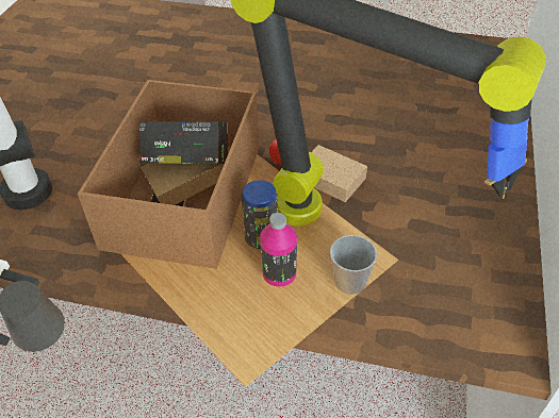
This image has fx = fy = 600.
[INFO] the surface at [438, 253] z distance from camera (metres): 1.3
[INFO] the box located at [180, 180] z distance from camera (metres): 1.3
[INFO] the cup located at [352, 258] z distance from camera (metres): 1.2
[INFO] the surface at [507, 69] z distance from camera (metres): 0.9
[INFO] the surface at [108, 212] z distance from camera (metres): 1.2
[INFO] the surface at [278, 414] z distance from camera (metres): 1.8
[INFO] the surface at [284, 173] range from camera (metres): 1.2
